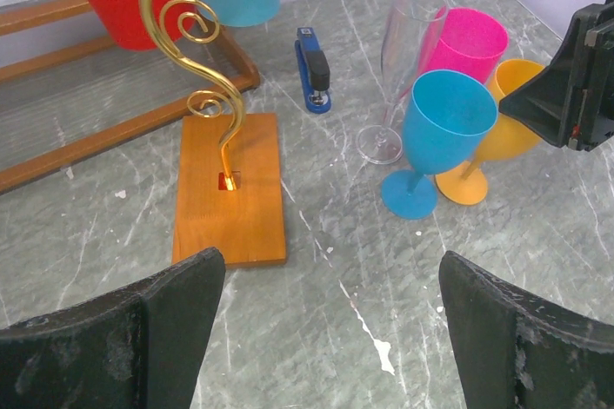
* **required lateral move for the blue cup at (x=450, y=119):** Right.
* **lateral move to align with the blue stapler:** Left by 4.8 cm.
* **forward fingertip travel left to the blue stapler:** 41.5 cm.
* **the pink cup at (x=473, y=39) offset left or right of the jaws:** Right by 15.4 cm.
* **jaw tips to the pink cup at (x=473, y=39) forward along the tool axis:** 36.0 cm.
